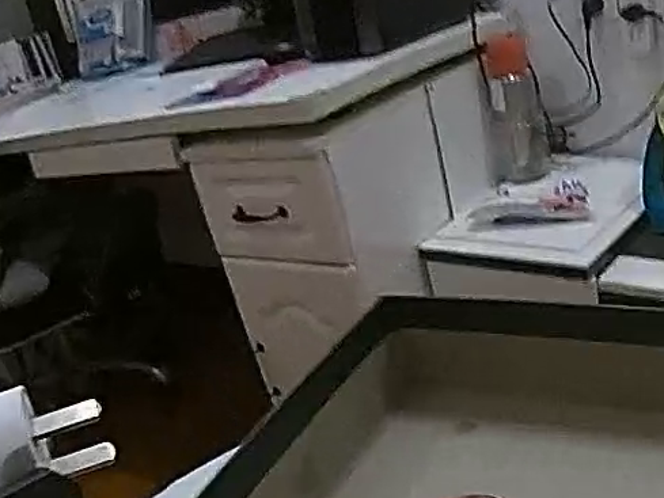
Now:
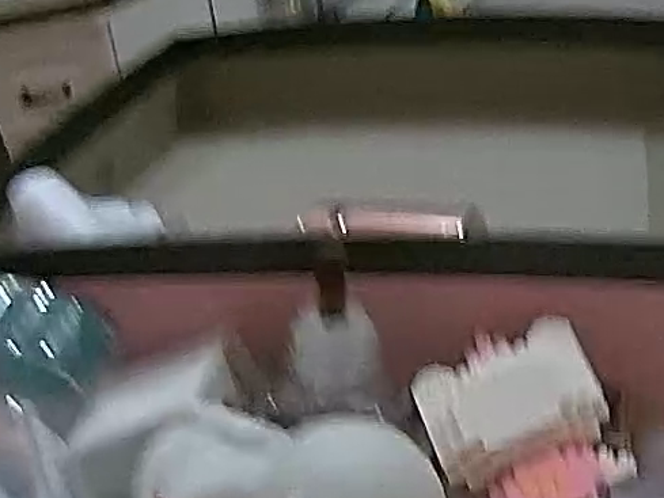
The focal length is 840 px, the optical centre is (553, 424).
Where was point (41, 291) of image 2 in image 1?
out of view
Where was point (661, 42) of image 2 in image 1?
out of view
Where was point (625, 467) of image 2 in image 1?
out of view
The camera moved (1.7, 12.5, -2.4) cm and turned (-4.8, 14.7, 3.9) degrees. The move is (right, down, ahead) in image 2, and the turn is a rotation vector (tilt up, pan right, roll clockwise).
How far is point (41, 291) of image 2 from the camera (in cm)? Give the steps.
Match in image 1: out of view, so can't triangulate
Depth by eye ≈ 21.7 cm
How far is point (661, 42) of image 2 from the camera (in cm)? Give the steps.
Match in image 1: out of view, so can't triangulate
Depth by eye ≈ 37.9 cm
